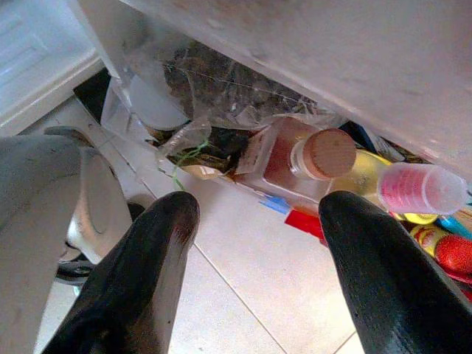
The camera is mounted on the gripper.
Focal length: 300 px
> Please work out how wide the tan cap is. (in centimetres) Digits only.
3.4
